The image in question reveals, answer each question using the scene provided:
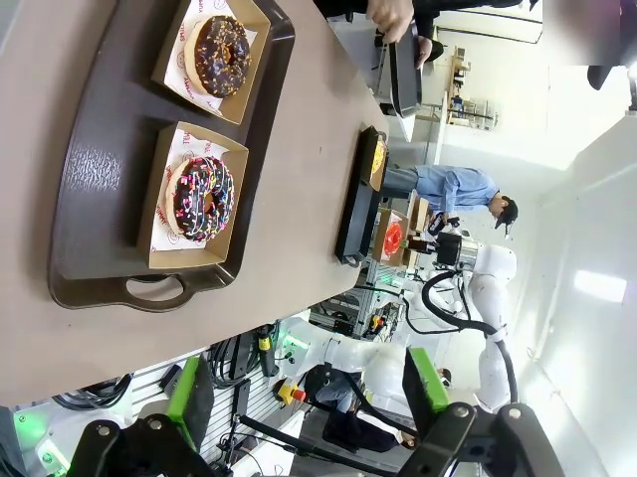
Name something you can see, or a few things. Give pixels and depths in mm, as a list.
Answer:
- chocolate donut (221, 41): 314 mm

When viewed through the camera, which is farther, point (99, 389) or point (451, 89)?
point (451, 89)

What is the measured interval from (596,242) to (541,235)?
127.0 centimetres

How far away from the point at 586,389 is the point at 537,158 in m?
2.758

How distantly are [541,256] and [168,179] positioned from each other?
186.13 inches

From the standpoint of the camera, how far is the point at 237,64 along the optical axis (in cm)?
35.5

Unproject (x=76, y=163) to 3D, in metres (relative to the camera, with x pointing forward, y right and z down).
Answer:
(0.253, -0.205, -0.068)

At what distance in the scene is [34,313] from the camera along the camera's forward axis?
0.781ft

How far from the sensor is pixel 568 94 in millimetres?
3237

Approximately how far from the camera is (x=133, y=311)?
35.5 centimetres

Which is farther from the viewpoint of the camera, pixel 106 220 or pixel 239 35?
pixel 239 35

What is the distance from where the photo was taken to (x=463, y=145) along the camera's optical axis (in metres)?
4.184

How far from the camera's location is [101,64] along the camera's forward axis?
243 mm

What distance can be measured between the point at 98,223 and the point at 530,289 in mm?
4858

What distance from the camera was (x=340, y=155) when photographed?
0.828 meters

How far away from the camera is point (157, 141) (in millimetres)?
330

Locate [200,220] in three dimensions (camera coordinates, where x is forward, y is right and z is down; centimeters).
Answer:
(36.4, -12.3, -2.4)

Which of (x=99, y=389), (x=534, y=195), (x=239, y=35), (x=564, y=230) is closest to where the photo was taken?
(x=239, y=35)
